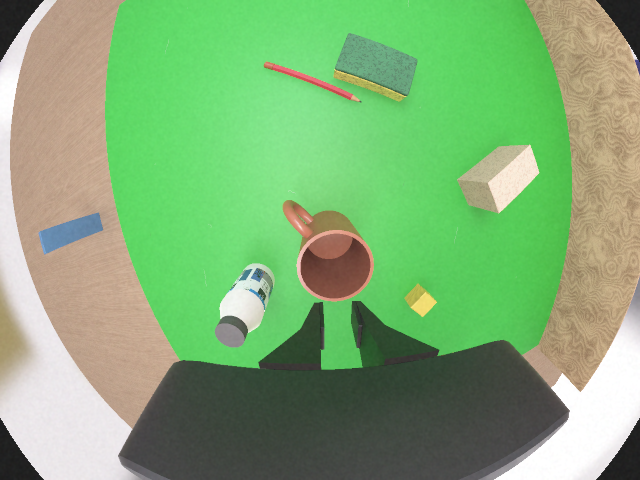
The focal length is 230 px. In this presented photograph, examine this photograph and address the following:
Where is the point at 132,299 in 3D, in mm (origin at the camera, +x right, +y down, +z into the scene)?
(-1534, 487, 1375)

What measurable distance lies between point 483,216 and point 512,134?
0.506ft

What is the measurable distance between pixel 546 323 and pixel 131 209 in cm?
96.5

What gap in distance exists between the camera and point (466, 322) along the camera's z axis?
1.121 ft

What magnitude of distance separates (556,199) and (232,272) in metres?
0.618

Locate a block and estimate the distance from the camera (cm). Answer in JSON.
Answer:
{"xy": [420, 300], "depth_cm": 28.8}

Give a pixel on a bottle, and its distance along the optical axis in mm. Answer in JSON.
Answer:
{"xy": [244, 305], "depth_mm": 210}

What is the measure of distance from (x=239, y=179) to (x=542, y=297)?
26.22 inches

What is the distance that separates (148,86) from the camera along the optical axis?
220mm

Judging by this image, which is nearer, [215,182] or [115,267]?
[215,182]

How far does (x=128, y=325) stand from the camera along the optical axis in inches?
57.32

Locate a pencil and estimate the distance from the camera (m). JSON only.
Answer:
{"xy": [311, 80], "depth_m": 0.228}

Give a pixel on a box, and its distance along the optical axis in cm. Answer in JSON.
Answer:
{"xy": [499, 177], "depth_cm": 20.3}

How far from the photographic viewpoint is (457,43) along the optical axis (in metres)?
0.209

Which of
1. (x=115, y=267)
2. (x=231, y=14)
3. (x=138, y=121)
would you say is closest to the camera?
(x=231, y=14)

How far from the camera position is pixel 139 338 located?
1494 millimetres

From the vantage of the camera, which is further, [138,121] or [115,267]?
[115,267]

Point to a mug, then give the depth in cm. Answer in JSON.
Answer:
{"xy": [330, 253], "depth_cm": 29.3}

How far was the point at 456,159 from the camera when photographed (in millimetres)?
264

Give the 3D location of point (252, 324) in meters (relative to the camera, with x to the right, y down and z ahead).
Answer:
(-0.067, 0.084, 0.210)

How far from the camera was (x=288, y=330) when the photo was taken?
332 mm

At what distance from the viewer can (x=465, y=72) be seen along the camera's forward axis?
224 mm

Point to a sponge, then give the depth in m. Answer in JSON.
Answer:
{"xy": [375, 67], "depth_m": 0.204}
